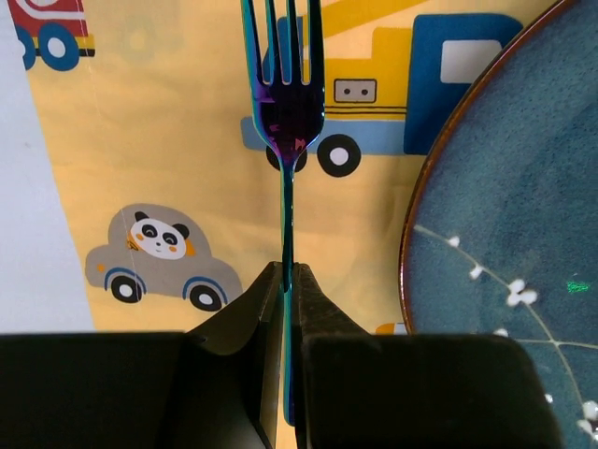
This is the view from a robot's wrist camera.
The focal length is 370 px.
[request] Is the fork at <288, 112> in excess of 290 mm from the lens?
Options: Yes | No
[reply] No
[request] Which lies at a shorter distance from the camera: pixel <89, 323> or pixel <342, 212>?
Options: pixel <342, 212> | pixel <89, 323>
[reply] pixel <342, 212>
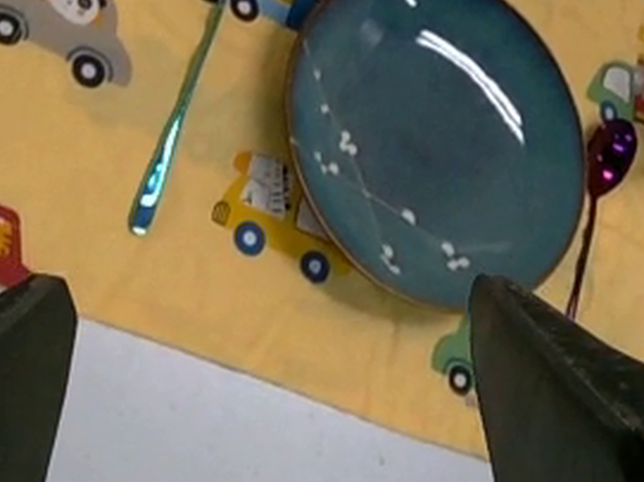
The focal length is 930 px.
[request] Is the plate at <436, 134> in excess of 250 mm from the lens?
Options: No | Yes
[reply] Yes
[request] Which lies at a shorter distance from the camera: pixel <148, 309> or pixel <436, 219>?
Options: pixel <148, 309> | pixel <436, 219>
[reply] pixel <148, 309>
